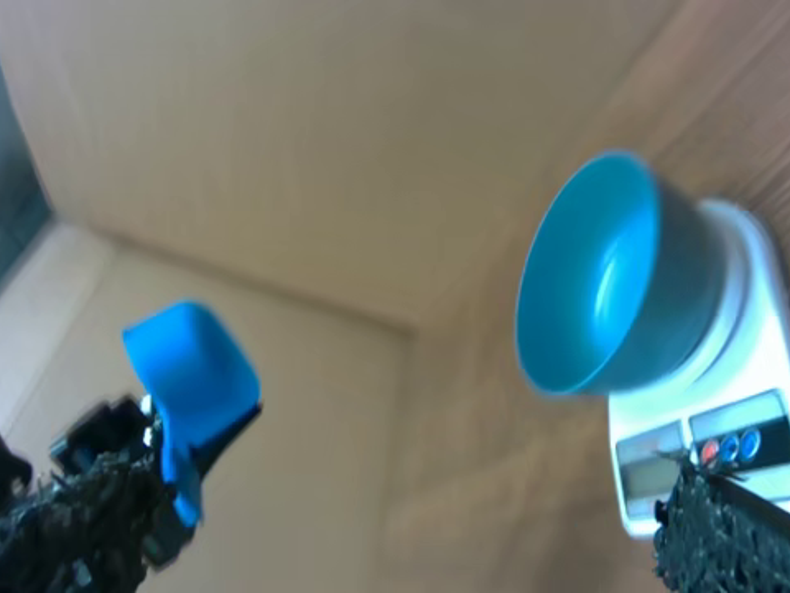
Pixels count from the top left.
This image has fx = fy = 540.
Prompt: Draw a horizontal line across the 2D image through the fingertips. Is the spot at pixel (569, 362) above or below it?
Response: above

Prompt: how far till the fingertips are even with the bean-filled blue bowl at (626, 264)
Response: 318 millimetres

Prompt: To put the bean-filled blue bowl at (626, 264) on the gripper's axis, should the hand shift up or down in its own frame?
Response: down

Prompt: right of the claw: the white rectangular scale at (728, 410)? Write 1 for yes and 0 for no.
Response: 1

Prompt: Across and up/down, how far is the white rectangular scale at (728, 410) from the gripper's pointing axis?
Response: right: 182 millimetres, down: 119 millimetres

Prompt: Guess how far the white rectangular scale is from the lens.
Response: 309 millimetres

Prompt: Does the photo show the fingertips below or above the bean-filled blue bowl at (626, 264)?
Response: below

